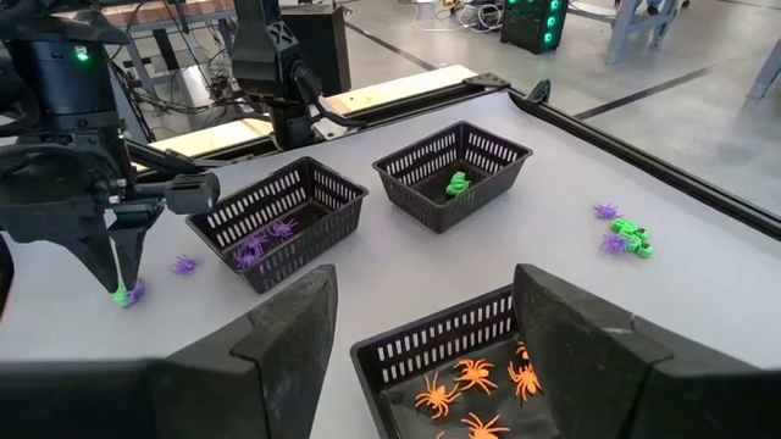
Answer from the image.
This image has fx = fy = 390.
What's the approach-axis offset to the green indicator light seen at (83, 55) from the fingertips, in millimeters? Approximately 172 mm
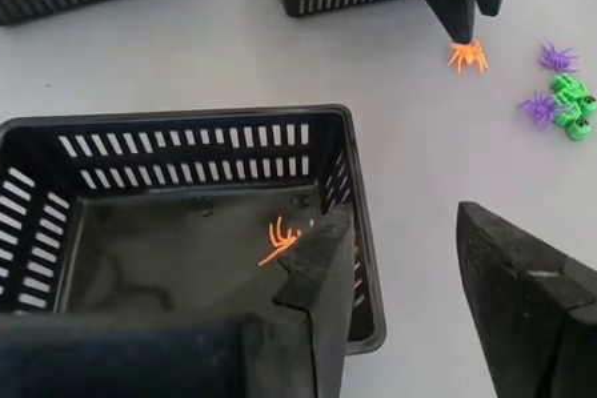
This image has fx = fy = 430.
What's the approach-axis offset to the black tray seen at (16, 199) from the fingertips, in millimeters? Approximately 68 mm
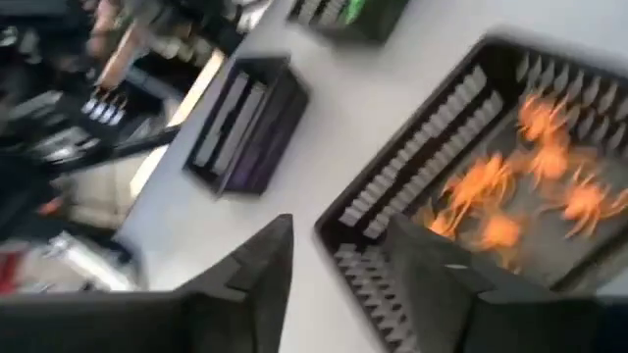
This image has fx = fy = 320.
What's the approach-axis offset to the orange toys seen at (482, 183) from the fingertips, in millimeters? Approximately 79 mm
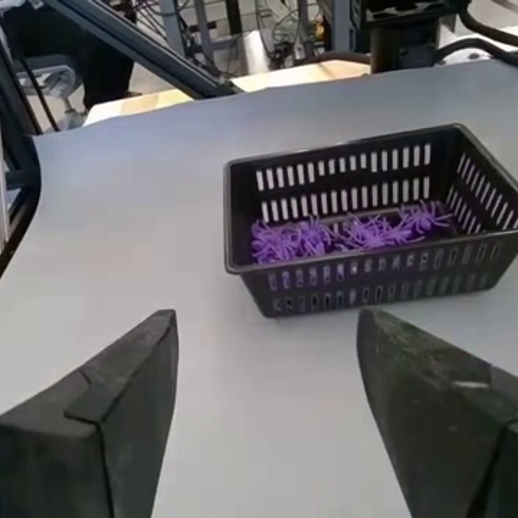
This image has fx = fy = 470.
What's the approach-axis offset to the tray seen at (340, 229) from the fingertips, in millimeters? Approximately 202 mm
